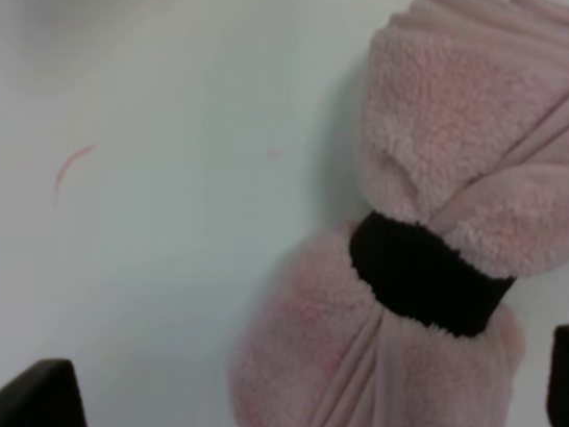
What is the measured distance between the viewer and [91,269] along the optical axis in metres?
0.331

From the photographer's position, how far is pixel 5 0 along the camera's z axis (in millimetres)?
298

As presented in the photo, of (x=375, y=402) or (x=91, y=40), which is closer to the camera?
(x=375, y=402)

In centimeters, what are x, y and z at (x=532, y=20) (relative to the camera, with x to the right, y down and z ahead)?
(7.1, -5.5, 18.1)

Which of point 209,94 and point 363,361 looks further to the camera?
point 209,94

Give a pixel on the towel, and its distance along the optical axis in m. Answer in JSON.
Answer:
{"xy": [456, 168], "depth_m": 0.181}

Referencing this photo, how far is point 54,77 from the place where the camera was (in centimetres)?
30.3

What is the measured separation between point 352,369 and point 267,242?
0.095 m

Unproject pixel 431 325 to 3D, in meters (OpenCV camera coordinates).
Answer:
(0.049, 0.037, 0.209)

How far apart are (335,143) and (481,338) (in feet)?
0.342

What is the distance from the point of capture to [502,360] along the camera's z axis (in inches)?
9.21

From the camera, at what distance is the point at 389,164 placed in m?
0.201

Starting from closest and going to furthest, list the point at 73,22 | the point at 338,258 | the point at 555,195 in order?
the point at 555,195
the point at 338,258
the point at 73,22

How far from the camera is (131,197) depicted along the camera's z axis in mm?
312

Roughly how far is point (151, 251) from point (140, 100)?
7.5cm

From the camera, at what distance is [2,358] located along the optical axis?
0.368 metres

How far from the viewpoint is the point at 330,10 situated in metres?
0.258

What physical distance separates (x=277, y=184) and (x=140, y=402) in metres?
0.153
